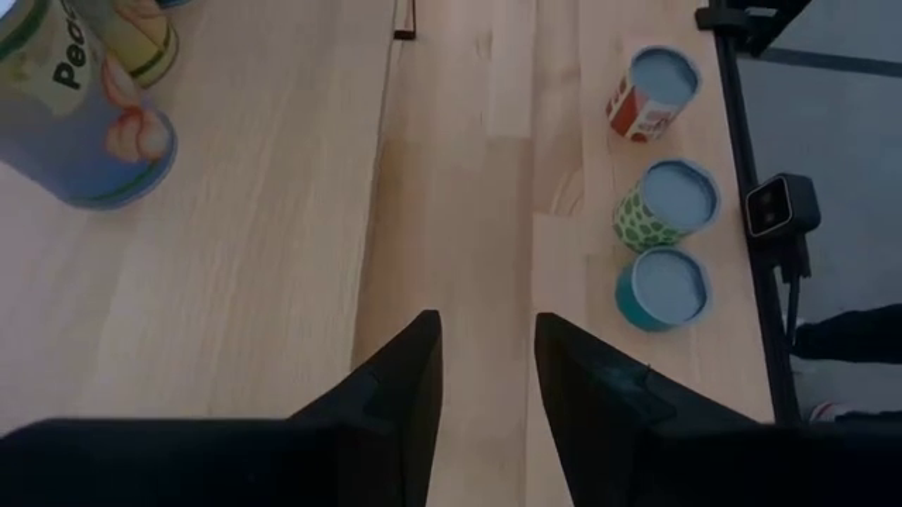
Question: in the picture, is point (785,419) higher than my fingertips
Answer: No.

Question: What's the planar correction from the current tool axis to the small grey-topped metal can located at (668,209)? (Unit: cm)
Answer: 15.7 centimeters to the right and 3.0 centimeters down.

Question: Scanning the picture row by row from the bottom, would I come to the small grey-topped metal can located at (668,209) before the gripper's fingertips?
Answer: No.

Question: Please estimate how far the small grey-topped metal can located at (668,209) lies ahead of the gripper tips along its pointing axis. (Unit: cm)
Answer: ~25.1 centimeters.

